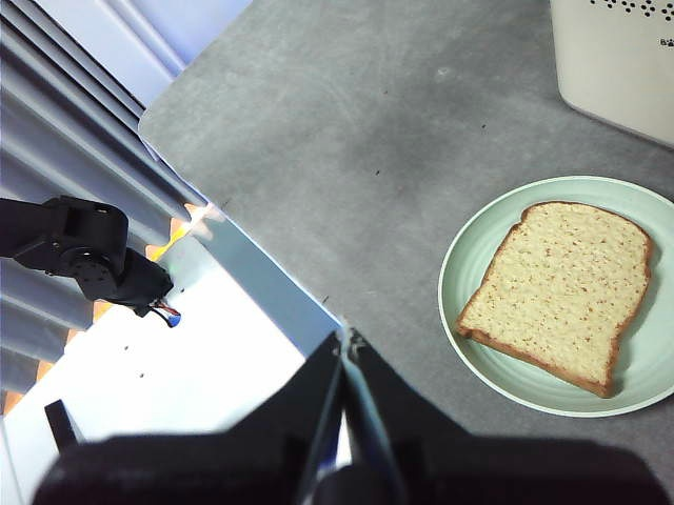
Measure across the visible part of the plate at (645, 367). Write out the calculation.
Actual size ~ 19.2 cm
Edges: (556, 178), (556, 413)
Size in pixels = 413 - 178 = 235 px
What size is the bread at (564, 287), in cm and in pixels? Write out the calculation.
Actual size ~ 13.8 cm
Edges: (531, 362), (600, 208)
Size in pixels = sqrt((600 - 531)**2 + (362 - 208)**2) = 169 px
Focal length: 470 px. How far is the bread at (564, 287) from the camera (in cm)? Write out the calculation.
Depth = focal length * actual size / size in pixels = 470 * 13.8 / 169 = 38.4 cm
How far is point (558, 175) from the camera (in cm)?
43.4
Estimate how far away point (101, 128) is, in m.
1.240
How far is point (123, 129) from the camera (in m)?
1.270
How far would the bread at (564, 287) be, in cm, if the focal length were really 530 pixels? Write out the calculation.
Depth = focal length * actual size / size in pixels = 530 * 13.8 / 169 = 43.3 cm
